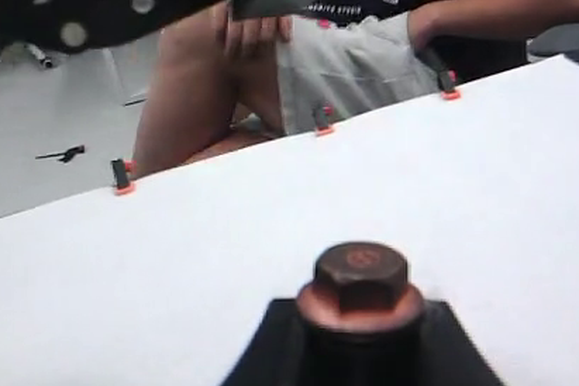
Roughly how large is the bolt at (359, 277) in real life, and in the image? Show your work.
True size: about 1.5 cm
Endpoints: (314, 277), (407, 277)
Size in the image = 407 - 314 = 93 px
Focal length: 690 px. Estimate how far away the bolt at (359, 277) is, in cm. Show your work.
Depth = focal length * true size / size in the image = 690 * 1.5 / 93 = 11.1 cm
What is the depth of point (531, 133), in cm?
60.3
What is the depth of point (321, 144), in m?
0.65
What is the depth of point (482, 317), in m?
0.42
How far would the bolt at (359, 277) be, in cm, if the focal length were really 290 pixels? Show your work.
Depth = focal length * true size / size in the image = 290 * 1.5 / 93 = 4.7 cm
